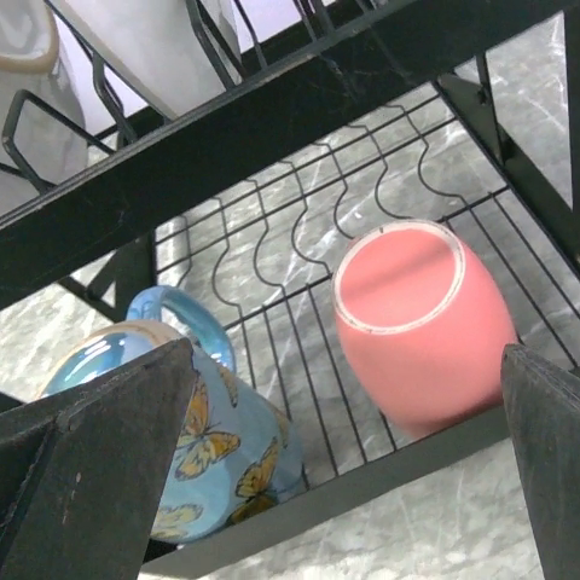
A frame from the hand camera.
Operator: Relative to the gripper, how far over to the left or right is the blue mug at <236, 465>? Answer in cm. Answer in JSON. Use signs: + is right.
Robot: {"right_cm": -5.2}
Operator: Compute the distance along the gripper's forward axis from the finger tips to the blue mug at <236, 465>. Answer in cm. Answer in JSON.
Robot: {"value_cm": 0.9}
